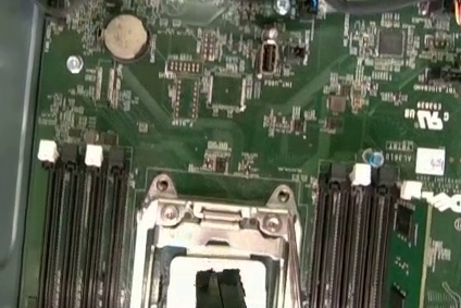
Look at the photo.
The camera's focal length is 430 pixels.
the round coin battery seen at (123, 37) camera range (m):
0.197
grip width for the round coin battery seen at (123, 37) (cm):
2.3
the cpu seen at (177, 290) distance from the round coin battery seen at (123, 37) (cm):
11.5
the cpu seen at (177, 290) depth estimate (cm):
19.1
